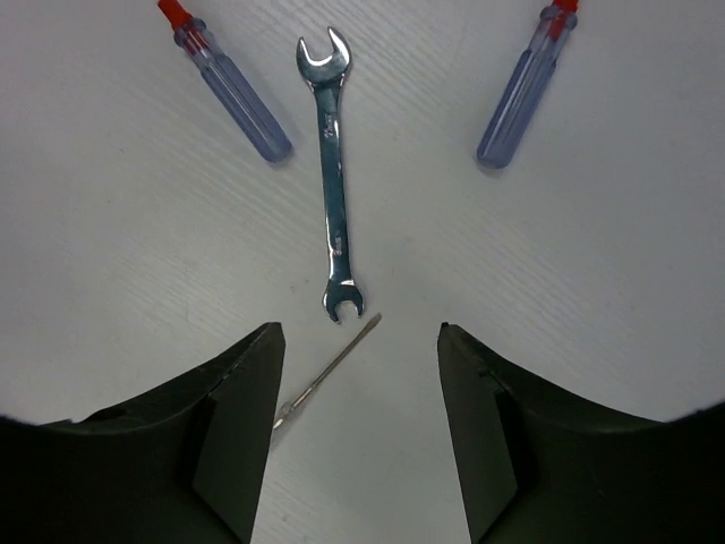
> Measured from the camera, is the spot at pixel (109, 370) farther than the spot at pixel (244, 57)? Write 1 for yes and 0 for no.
1
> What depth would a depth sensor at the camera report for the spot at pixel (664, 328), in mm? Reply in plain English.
Measured from the camera, the spot at pixel (664, 328) is 219 mm away.
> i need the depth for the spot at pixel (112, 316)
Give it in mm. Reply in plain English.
From where the picture was taken, the spot at pixel (112, 316) is about 229 mm away.
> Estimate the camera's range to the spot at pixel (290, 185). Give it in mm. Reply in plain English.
Measured from the camera, the spot at pixel (290, 185) is 212 mm away.
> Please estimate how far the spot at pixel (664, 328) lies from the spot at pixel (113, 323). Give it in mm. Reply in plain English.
The distance separating the spot at pixel (664, 328) and the spot at pixel (113, 323) is roughly 279 mm.
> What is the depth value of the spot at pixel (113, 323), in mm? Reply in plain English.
Seen from the camera, the spot at pixel (113, 323) lies at a depth of 230 mm.
